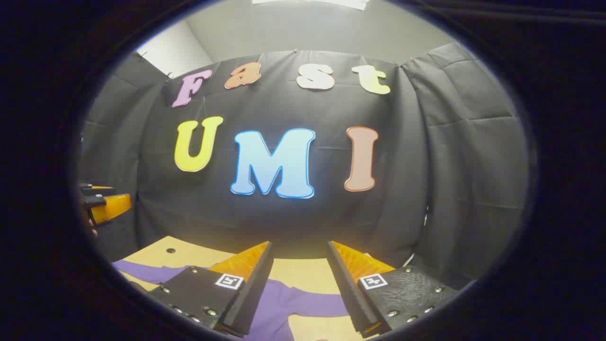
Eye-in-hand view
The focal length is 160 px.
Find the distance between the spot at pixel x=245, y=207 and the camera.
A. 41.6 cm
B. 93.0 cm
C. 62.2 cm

C

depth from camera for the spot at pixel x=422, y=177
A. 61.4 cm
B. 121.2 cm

A

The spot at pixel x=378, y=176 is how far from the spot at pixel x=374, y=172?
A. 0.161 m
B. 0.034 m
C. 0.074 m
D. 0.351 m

B

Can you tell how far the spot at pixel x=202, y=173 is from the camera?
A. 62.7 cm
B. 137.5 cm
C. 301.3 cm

A

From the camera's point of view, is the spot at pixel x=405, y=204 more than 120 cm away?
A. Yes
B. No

B

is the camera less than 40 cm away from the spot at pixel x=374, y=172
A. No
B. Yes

A

